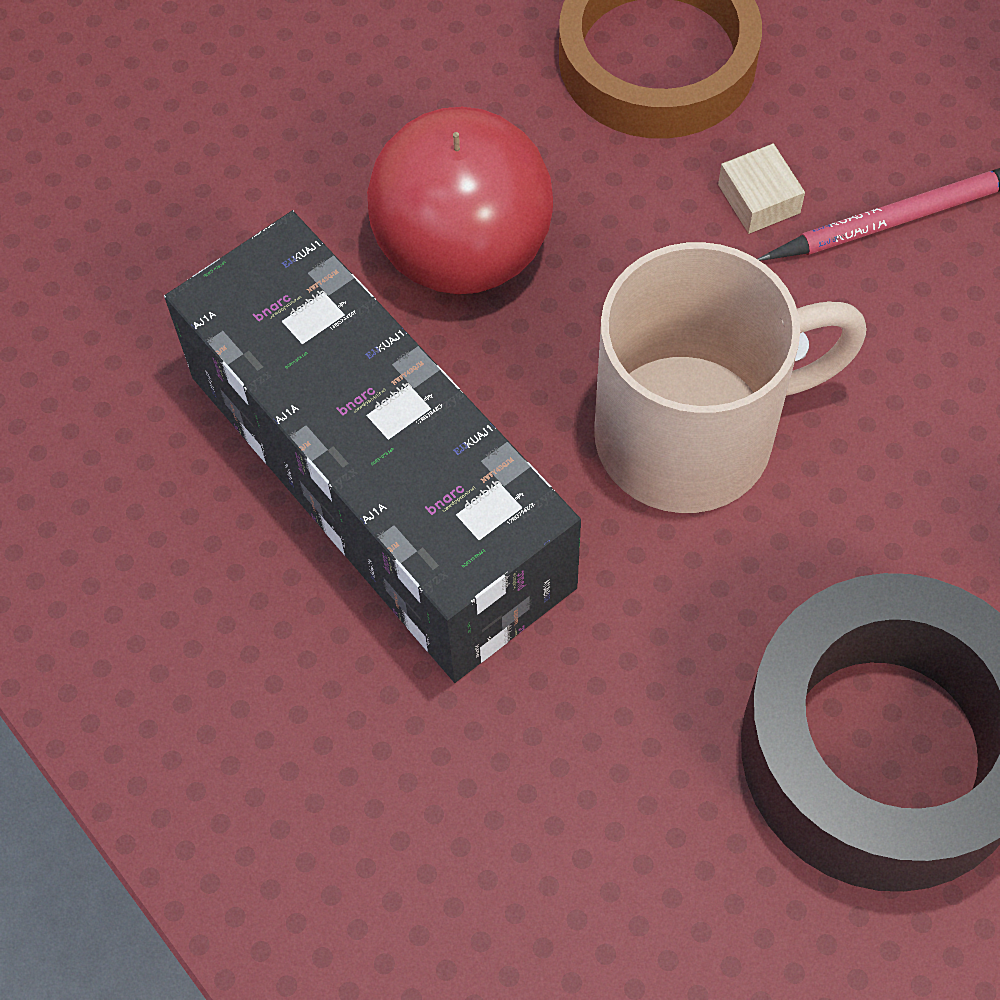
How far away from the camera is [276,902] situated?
706 mm

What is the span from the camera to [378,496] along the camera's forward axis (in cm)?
70.3

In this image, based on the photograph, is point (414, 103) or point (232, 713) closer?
point (232, 713)

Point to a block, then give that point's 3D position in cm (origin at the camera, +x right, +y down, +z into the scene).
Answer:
[761, 188], at (12.1, -14.4, 82.8)

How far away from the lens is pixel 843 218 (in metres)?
0.84

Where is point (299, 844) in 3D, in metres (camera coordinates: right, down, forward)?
(-0.080, 0.138, 0.716)

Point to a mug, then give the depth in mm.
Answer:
[703,356], 803 mm

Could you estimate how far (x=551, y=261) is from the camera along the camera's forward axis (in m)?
0.83

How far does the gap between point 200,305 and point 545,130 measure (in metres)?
0.21

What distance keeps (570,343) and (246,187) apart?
0.579 ft

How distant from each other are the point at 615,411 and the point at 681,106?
189 millimetres

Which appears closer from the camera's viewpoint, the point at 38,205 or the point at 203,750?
the point at 203,750

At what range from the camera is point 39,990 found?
1.34 metres

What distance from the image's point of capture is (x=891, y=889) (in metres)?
0.70

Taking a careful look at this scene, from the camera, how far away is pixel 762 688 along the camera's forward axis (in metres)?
0.69

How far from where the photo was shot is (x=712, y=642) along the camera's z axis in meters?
0.75

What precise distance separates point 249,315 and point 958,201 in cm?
33.7

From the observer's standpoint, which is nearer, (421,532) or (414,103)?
(421,532)

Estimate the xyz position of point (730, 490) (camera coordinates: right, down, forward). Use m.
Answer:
(0.098, -0.004, 0.766)
